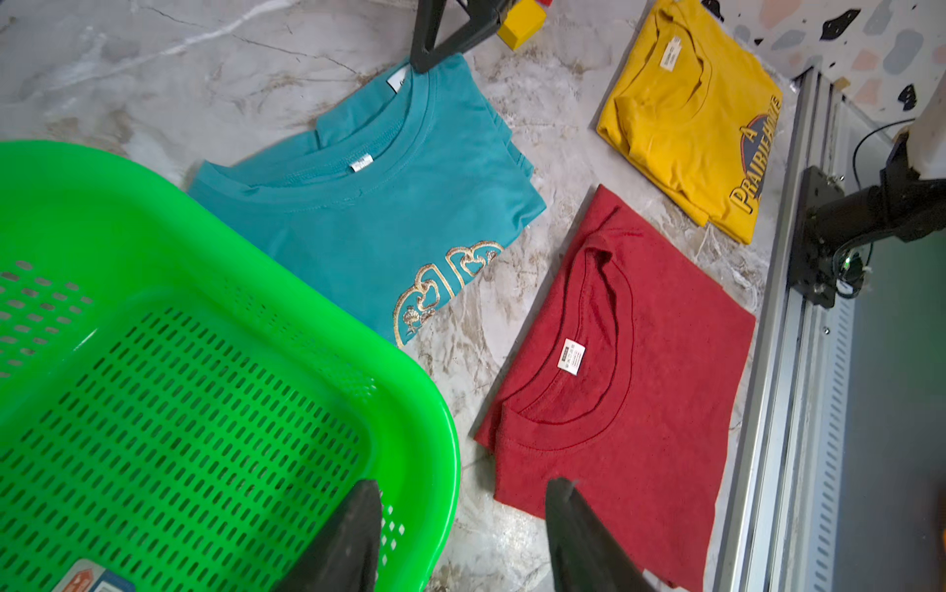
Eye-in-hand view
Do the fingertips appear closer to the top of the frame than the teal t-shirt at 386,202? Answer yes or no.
No.
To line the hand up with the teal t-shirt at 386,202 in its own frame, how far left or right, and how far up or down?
You'd move 0.067 metres to the left and 0.035 metres up.
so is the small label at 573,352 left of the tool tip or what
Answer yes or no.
no
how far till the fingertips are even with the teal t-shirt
That'd be 0.214 metres.
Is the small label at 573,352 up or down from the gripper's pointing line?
To aim directly at the small label at 573,352, the end effector must shift, in its own frame, down.
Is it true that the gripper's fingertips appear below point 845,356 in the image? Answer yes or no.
Yes.
